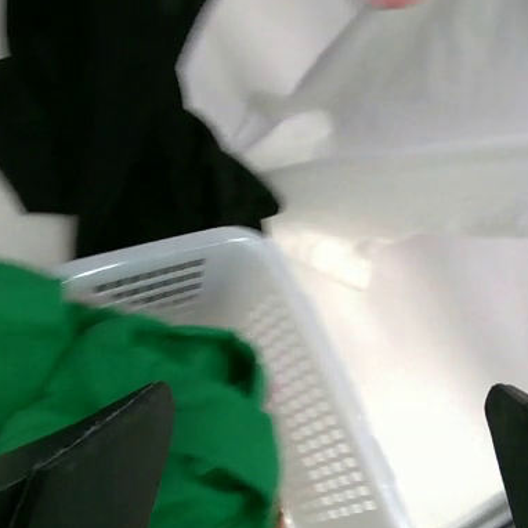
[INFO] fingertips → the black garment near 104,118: 26.9 cm
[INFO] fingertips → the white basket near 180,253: 22.9 cm
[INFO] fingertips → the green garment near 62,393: 20.5 cm
